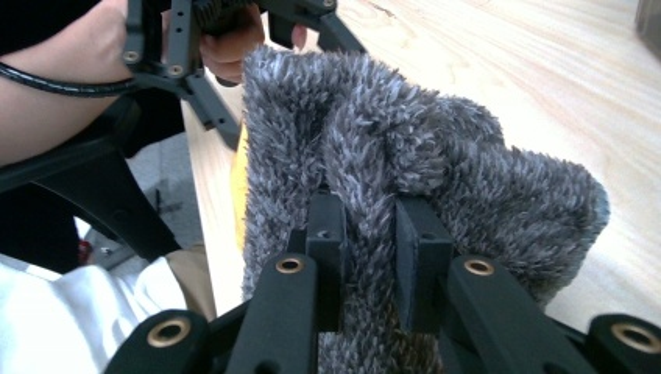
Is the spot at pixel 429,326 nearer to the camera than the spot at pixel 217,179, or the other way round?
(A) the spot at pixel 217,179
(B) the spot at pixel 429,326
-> (B)
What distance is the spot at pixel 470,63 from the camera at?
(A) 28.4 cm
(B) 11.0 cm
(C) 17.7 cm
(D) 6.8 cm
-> (A)
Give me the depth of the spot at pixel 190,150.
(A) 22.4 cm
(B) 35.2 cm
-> (B)
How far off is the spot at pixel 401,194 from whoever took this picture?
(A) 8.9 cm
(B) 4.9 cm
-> (A)
